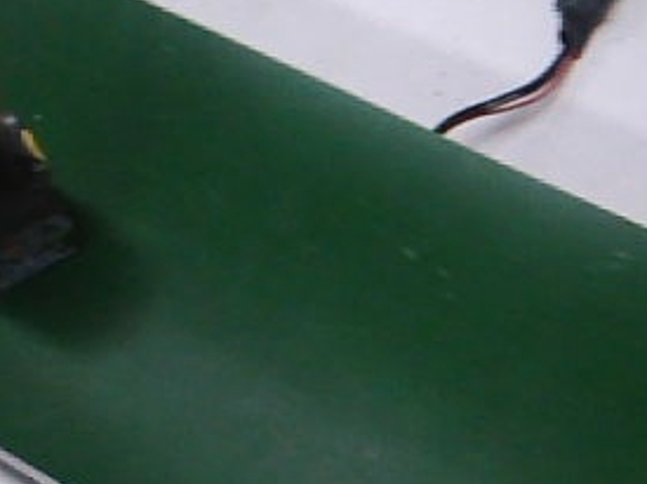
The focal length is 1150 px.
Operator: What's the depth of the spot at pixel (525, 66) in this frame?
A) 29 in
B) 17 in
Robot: B) 17 in
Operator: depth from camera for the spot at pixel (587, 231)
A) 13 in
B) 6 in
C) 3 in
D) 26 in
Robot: A) 13 in
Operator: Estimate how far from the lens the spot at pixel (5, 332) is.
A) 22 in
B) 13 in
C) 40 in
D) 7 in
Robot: B) 13 in
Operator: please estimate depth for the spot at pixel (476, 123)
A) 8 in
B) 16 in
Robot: B) 16 in
